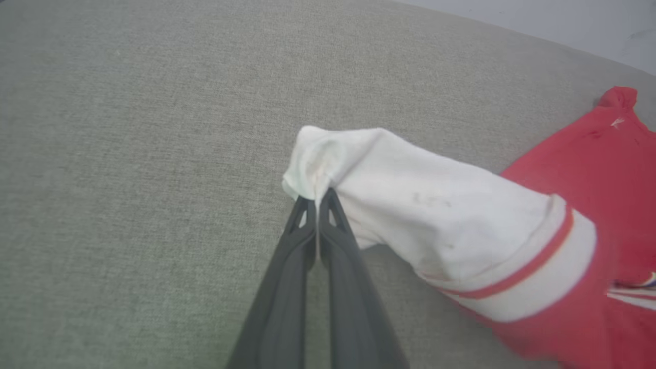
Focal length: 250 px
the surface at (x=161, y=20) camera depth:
22.6 centimeters
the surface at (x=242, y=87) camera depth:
18.7 centimeters
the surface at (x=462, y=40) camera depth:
29.8 centimeters
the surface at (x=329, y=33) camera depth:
25.3 centimeters
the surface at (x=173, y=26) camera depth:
22.3 centimeters
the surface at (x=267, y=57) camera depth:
21.4 centimeters
